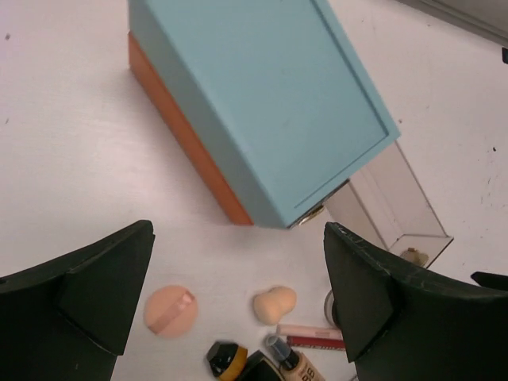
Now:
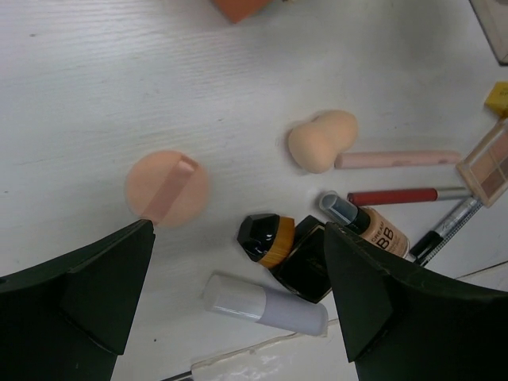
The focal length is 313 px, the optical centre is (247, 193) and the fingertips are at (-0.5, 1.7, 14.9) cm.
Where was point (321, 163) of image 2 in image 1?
[270, 318]
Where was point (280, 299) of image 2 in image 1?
out of view
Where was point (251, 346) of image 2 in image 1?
out of view
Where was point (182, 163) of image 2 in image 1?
[186, 295]
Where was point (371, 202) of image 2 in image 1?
[301, 343]
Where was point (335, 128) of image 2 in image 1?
[281, 297]
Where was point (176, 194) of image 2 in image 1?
[176, 315]
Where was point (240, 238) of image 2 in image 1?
[209, 356]
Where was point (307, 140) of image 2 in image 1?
[265, 303]
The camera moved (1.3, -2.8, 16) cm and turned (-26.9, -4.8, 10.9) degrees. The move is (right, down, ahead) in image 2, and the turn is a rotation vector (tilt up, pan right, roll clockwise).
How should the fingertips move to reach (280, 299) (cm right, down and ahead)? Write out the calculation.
Same point in image 1: out of view, so can't triangulate
Depth ≈ 27.5 cm
Right of the camera = (x - centre x) · depth / focal length = (280 - 247) · 27.5 / 313 = 2.9 cm
Down from the camera = (y - centre y) · depth / focal length = (299 - 193) · 27.5 / 313 = 9.3 cm
Offset = (right, down, depth) - fingertips = (2.9, 9.3, 27.5) - (-0.5, 1.7, 14.9) = (3.4, 7.6, 12.6) cm
Between the fingers? no
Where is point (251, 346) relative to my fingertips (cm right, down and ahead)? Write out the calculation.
Same point in image 1: out of view, so can't triangulate
Depth ≈ 30.9 cm
Right of the camera = (x - centre x) · depth / focal length = (251 - 247) · 30.9 / 313 = 0.4 cm
Down from the camera = (y - centre y) · depth / focal length = (346 - 193) · 30.9 / 313 = 15.1 cm
Offset = (right, down, depth) - fingertips = (0.4, 15.1, 30.9) - (-0.5, 1.7, 14.9) = (0.9, 13.4, 16.0) cm
Between the fingers? no
